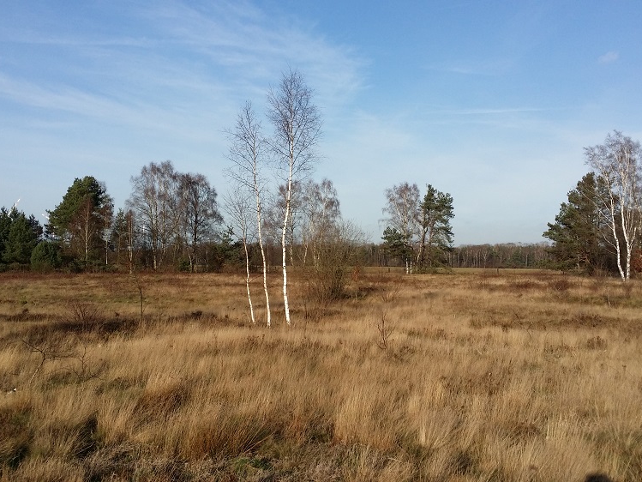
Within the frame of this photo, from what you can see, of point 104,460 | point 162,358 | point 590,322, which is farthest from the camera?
point 590,322

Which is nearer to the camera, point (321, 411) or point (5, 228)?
point (321, 411)

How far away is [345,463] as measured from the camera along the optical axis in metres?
3.72

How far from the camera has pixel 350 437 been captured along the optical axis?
4.30 m

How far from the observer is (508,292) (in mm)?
25119

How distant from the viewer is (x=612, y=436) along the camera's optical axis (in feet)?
14.8

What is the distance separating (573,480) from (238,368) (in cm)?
479

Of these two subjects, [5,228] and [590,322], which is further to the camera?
[5,228]

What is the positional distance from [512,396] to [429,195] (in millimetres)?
48259

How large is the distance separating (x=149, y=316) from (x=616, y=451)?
515 inches

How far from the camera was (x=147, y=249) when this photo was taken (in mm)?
48686

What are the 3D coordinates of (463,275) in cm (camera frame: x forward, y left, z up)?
(4690, -1490, -364)

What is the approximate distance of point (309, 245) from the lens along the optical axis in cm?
2369

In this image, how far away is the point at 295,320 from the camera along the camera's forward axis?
14.5 metres

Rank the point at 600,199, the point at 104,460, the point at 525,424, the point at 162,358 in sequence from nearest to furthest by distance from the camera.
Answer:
1. the point at 104,460
2. the point at 525,424
3. the point at 162,358
4. the point at 600,199

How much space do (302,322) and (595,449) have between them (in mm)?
10328

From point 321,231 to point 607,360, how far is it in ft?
50.3

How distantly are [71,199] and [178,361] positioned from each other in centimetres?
4807

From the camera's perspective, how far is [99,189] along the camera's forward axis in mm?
51166

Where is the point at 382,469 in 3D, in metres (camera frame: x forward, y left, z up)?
(3.55, -0.49, -1.81)

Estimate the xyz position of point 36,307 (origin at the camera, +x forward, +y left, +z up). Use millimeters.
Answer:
(18420, 11636, -2718)

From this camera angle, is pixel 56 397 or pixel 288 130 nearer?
pixel 56 397

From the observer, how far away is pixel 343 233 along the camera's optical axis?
22.0 metres
